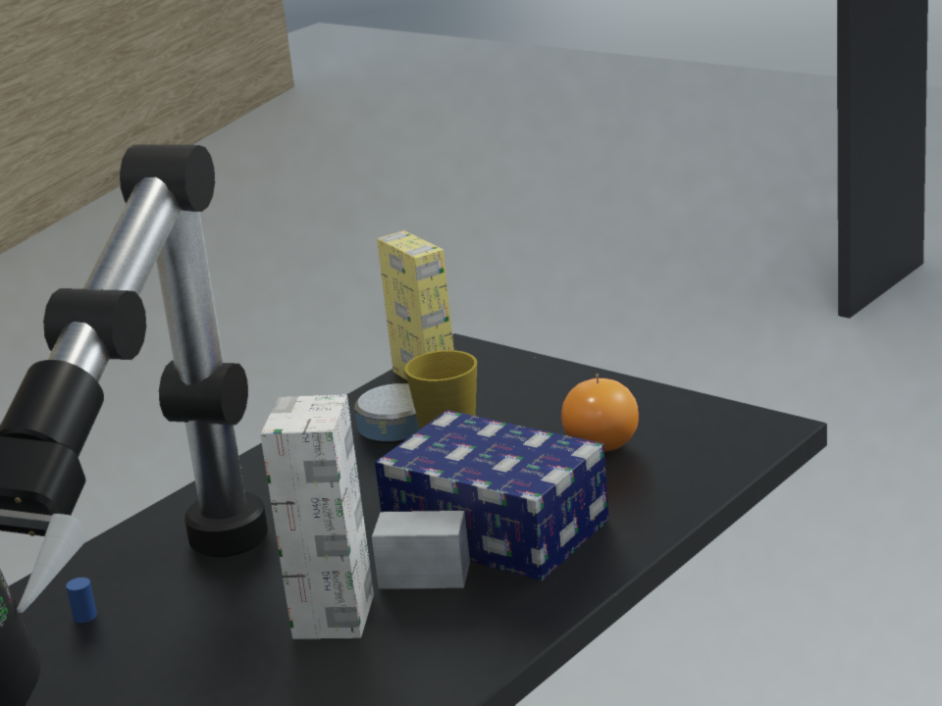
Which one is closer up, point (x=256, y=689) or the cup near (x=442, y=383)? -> Point (x=256, y=689).
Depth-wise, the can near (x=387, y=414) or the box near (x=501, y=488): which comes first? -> The box.
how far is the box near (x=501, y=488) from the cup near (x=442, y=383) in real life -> 0.23 m.
